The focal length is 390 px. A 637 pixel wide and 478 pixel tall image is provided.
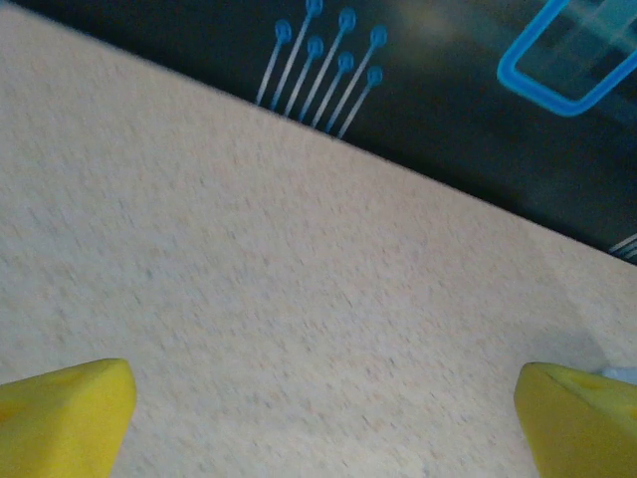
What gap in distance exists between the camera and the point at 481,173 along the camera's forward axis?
0.532 meters

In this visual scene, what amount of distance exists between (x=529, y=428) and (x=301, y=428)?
8.39 inches

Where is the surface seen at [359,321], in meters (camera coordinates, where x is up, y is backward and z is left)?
(-0.073, -0.345, -0.037)

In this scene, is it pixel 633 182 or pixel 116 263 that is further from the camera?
pixel 633 182

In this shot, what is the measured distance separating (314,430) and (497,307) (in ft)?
0.870

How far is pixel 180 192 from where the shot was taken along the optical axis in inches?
13.46

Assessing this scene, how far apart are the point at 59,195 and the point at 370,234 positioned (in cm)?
28.3

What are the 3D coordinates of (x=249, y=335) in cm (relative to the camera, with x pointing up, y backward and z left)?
(-7.3, -29.5, 5.3)

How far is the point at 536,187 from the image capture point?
1.789 feet

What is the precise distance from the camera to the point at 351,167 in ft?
1.530

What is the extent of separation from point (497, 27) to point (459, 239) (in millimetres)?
232

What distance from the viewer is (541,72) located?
0.420m

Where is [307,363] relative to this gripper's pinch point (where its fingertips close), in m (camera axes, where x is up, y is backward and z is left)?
(-0.063, -0.208, 0.010)

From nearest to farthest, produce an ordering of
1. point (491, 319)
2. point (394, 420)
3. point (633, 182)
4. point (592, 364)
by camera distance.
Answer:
1. point (394, 420)
2. point (491, 319)
3. point (592, 364)
4. point (633, 182)

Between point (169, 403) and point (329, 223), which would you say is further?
point (329, 223)

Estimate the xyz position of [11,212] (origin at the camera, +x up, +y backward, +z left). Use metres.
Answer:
(0.018, -0.272, 0.218)

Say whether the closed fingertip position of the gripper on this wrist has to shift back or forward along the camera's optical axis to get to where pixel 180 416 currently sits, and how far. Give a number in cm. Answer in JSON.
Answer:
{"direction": "forward", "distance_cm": 15.2}

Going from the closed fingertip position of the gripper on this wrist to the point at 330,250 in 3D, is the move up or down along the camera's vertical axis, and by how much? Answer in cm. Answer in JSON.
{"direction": "up", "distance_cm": 2.3}

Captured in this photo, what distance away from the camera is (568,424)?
0.075 m

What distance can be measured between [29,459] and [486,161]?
548 mm

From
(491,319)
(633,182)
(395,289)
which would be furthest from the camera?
(633,182)

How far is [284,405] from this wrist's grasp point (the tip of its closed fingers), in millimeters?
204

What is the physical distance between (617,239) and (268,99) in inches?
23.13

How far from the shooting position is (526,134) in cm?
48.2

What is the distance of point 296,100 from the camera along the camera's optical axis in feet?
1.524

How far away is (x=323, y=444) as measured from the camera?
27.2 centimetres

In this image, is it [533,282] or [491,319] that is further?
[533,282]
